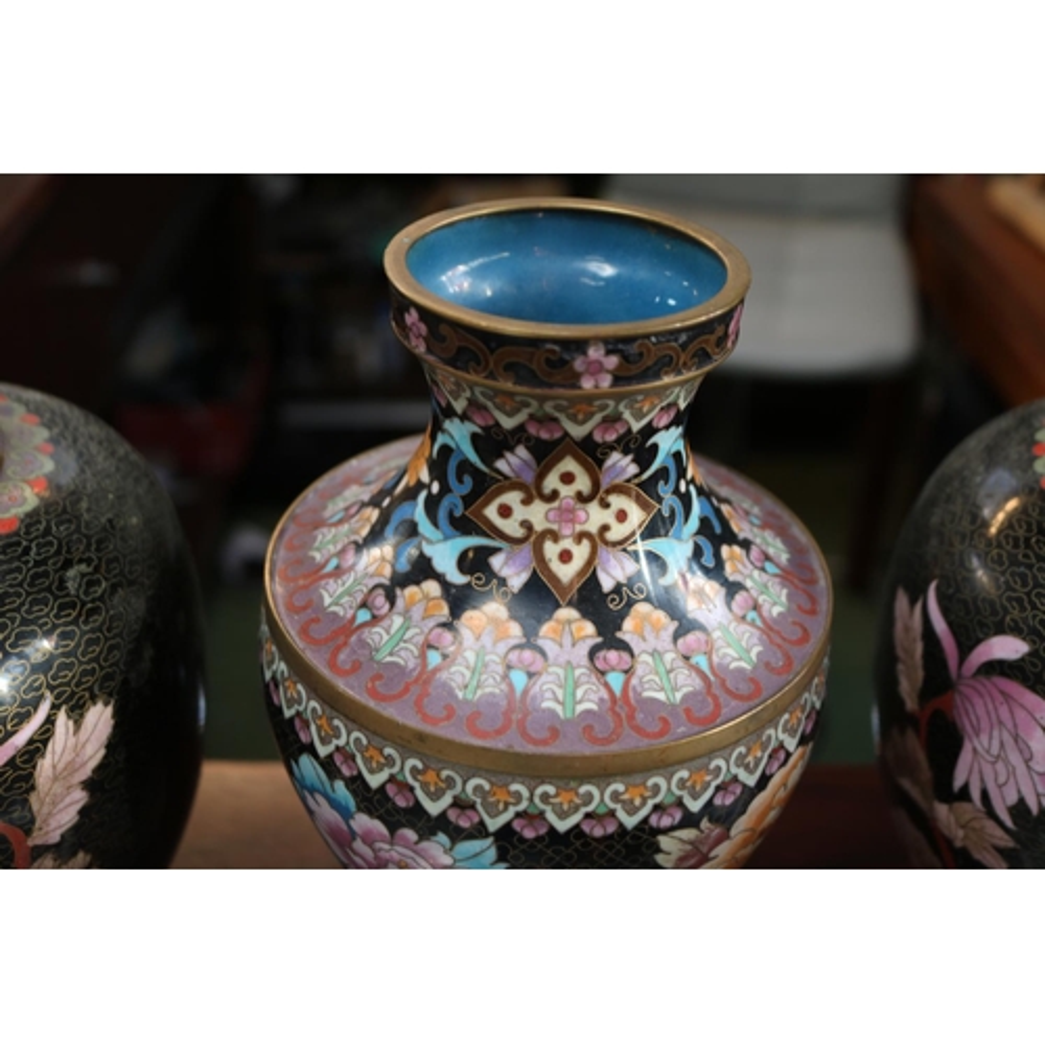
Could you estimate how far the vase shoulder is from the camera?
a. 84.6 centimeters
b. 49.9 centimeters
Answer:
b
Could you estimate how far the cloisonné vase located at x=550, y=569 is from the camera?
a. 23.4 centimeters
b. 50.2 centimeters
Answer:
b
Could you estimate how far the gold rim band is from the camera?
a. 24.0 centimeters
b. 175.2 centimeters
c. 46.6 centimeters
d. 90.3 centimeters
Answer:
c
